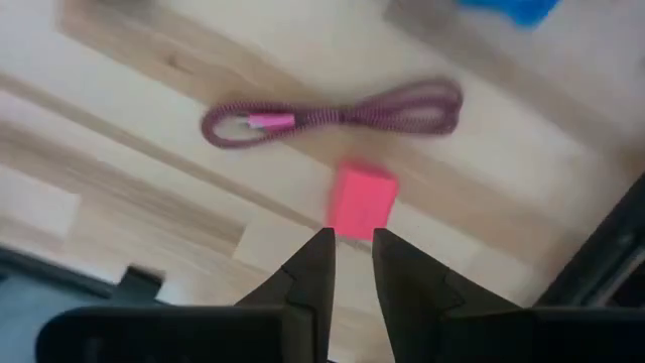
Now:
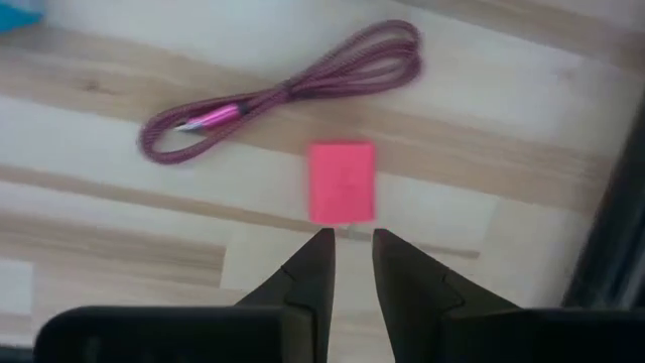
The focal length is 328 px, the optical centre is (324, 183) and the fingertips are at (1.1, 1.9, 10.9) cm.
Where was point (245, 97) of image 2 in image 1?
[305, 108]
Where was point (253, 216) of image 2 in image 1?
[276, 206]
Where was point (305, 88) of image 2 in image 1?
[359, 115]
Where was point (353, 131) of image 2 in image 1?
[384, 159]
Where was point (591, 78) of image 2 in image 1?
[587, 166]
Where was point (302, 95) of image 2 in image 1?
[354, 120]
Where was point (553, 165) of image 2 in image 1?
[535, 228]
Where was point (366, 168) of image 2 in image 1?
[388, 199]
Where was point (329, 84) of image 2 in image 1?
[378, 117]
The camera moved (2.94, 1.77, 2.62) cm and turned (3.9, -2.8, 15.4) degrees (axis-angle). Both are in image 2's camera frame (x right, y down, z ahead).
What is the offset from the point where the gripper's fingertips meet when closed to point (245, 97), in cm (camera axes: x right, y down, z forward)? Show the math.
In image 1: (305, 108)
Lens distortion: small
With the camera's turn undone = (305, 108) rotated by (-3.9, 2.8, -15.4) degrees = (305, 137)
Disparity in x = 305 - 245 = 60 px
Pixels from centre = 305 - 324 = -19 px
Depth = (focal length × move right - pixels from centre × move ahead) / disparity = (328 × 2.94 - (-19) × 2.62) / 60 = (964.32 - (-49.78)) / 60 = 1014.1 / 60 = 16.9 cm
Right of the camera = (x - centre x) × depth / focal length = (245 - 324) × 16.9 / 328 = -4.1 cm
Down from the camera = (y - centre y) × depth / focal length = (97 - 183) × 16.9 / 328 = -4.4 cm
From the fingertips = (right, down, depth) - fingertips = (-4.1, -4.4, 16.9) - (1.1, 1.9, 10.9) = (-5.2, -6.3, 6.0) cm
Between the fingers? no
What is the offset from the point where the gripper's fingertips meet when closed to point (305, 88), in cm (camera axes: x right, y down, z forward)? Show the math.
In image 1: (359, 115)
Lens distortion: small
With the camera's turn undone = (359, 115) rotated by (-3.9, 2.8, -15.4) degrees = (358, 129)
Disparity in x = 358 - 305 = 53 px
Pixels from centre = 358 - 324 = 34 px
Depth = (focal length × move right - pixels from centre × move ahead) / disparity = (328 × 2.94 - 34 × 2.62) / 53 = (964.32 - 89.08) / 53 = 875.24 / 53 = 16.5 cm
Right of the camera = (x - centre x) × depth / focal length = (305 - 324) × 16.5 / 328 = -1.0 cm
Down from the camera = (y - centre y) × depth / focal length = (88 - 183) × 16.5 / 328 = -4.8 cm
From the fingertips = (right, down, depth) - fingertips = (-1.0, -4.8, 16.5) - (1.1, 1.9, 10.9) = (-2.1, -6.7, 5.6) cm
Between the fingers? no
